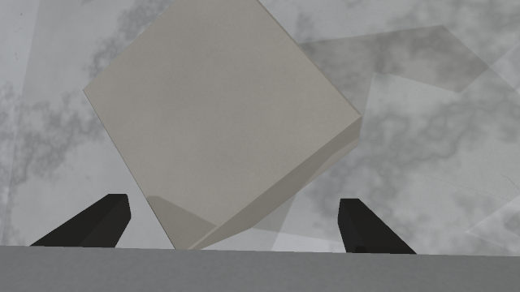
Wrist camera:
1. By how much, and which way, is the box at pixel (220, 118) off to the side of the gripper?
5mm left
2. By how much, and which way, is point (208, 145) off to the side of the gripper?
9mm left
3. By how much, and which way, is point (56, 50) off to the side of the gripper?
156mm left
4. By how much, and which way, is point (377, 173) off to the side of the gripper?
72mm right
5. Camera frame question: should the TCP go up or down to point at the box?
up
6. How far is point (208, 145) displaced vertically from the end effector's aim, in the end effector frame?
21mm up
